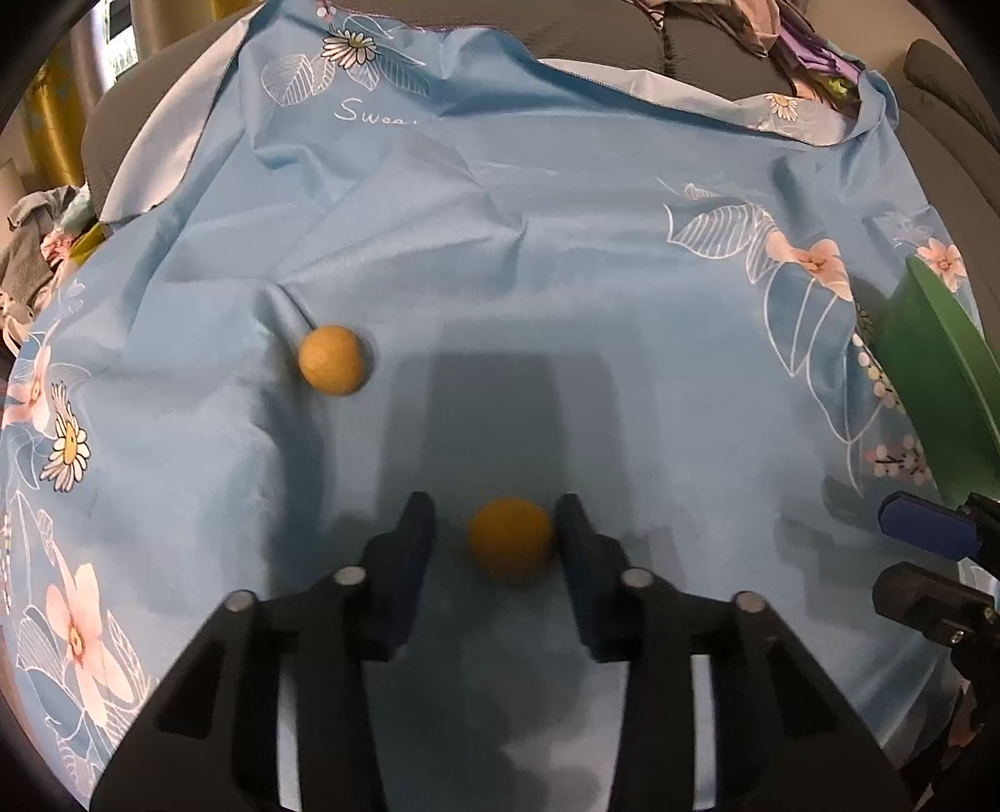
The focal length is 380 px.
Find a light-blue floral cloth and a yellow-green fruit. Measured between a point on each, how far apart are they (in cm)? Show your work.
Light-blue floral cloth: at (605, 294), depth ≈ 17.1 cm
Yellow-green fruit: at (508, 534), depth ≈ 10.3 cm
Gap across the image ≈ 10.1 cm
Depth gap = 17.1 − 10.3 = 6.8 cm
Distance = √(gap across the image² + depth gap²) = √(10.1² + 6.8²) = 12.2 cm
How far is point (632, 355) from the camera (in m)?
0.160
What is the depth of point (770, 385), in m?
0.160
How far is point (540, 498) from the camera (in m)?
0.128
